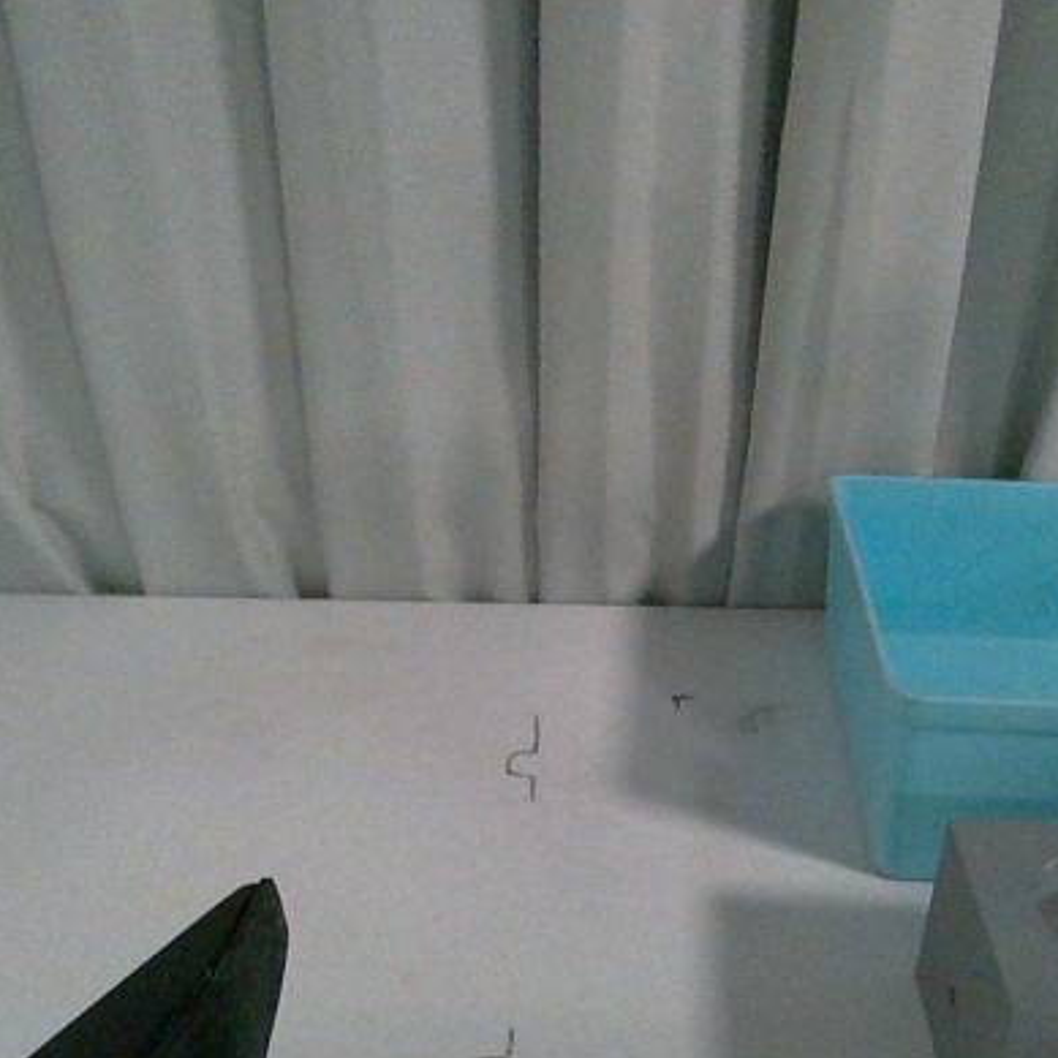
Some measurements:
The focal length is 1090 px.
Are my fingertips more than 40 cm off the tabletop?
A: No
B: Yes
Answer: A
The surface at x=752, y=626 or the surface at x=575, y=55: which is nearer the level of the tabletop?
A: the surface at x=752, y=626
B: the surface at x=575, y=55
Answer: A
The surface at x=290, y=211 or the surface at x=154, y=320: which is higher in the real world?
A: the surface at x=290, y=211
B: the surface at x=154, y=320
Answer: A
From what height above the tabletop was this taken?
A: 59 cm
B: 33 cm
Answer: B
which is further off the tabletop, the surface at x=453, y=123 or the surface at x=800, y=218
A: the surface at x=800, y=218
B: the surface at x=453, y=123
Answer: B
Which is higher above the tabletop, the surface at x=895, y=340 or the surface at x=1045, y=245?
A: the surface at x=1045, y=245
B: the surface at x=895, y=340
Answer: A
